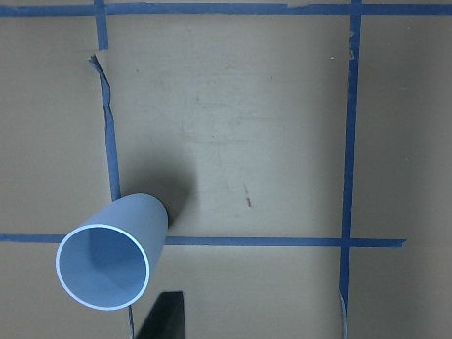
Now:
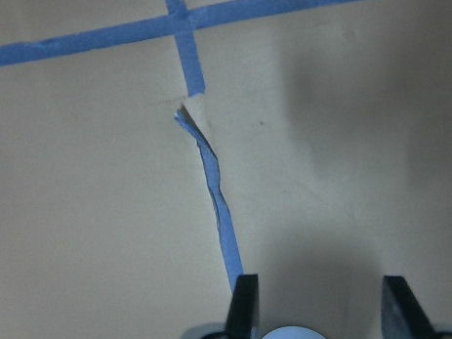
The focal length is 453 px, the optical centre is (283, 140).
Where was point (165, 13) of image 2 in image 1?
[92, 3]
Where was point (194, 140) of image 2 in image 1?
[98, 74]
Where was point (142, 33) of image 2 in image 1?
[77, 11]
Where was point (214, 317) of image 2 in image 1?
[96, 185]
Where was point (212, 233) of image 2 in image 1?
[101, 132]
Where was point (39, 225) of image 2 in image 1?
out of view
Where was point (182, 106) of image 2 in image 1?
[93, 55]
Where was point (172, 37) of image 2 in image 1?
[93, 16]
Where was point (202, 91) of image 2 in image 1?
[106, 48]
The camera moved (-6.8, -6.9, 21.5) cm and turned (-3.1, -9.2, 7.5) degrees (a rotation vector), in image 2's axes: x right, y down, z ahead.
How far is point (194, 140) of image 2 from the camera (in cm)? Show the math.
In image 1: (98, 74)
Lens distortion: small
With the camera's turn undone = (98, 74) rotated by (3.1, 9.2, -7.5) degrees = (169, 72)
Shift in y = 72 - 140 = -68 px
Pixels from centre = 72 - 140 = -68 px
Depth = (focal length × move down - pixels from centre × move ahead) / shift = (453 × (-6.9) - (-68) × 21.5) / (-68) = (-3125.7 - (-1462)) / (-68) = -1663.7 / (-68) = 24.5 cm
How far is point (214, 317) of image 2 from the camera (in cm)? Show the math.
In image 1: (96, 185)
Lens distortion: small
With the camera's turn undone = (96, 185) rotated by (3.1, 9.2, -7.5) degrees = (182, 177)
Shift in y = 177 - 317 = -140 px
Pixels from centre = 177 - 140 = 37 px
Depth = (focal length × move down - pixels from centre × move ahead) / shift = (453 × (-6.9) - 37 × 21.5) / (-140) = (-3125.7 - 795.5) / (-140) = -3921.2 / (-140) = 28.0 cm
